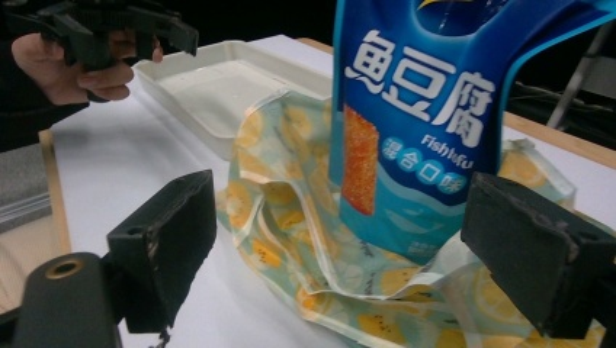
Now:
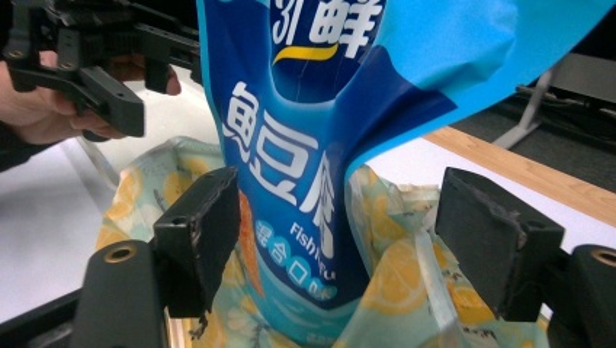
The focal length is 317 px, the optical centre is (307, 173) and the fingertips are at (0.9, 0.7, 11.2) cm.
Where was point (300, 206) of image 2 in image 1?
[432, 121]
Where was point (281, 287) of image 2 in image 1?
[402, 193]
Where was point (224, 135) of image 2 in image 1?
[346, 78]
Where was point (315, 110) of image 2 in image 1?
[457, 42]
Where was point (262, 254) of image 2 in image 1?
[386, 167]
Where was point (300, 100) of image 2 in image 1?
[443, 34]
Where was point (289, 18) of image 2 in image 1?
out of view
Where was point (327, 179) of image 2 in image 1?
[471, 90]
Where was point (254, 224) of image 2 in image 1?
[382, 142]
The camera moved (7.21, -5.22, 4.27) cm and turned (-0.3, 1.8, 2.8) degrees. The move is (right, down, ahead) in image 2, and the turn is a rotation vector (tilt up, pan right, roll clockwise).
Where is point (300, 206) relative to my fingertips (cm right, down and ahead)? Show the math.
In image 1: (432, 121)
Lens distortion: small
With the camera's turn undone = (432, 121) rotated by (0.3, -1.8, -2.8) degrees = (418, 114)
Shift in x = 418 - 300 = 118 px
Pixels from centre = 418 - 307 = 111 px
Depth = (focal length × move right - pixels from centre × move ahead) / shift = (317 × 7.21 - 111 × 4.27) / 118 = (2285.57 - 473.97) / 118 = 1811.6 / 118 = 15.4 cm
Right of the camera = (x - centre x) × depth / focal length = (300 - 307) × 15.4 / 317 = -0.3 cm
Down from the camera = (y - centre y) × depth / focal length = (206 - 173) × 15.4 / 317 = 1.6 cm
Offset = (right, down, depth) - fingertips = (-0.3, 1.6, 15.4) - (0.9, 0.7, 11.2) = (-1.2, 0.9, 4.2) cm
Is that point where the fingertips would close? no
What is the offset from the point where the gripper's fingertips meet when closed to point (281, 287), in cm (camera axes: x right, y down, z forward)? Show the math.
In image 1: (402, 193)
Lens distortion: small
With the camera's turn undone = (402, 193) rotated by (0.3, -1.8, -2.8) degrees = (392, 187)
Shift in x = 392 - 281 = 111 px
Pixels from centre = 392 - 307 = 85 px
Depth = (focal length × move right - pixels from centre × move ahead) / shift = (317 × 7.21 - 85 × 4.27) / 111 = (2285.57 - 362.95) / 111 = 1922.62 / 111 = 17.3 cm
Right of the camera = (x - centre x) × depth / focal length = (281 - 307) × 17.3 / 317 = -1.4 cm
Down from the camera = (y - centre y) × depth / focal length = (287 - 173) × 17.3 / 317 = 6.2 cm
Offset = (right, down, depth) - fingertips = (-1.4, 6.2, 17.3) - (0.9, 0.7, 11.2) = (-2.3, 5.5, 6.1) cm
Is that point where the fingertips would close? no
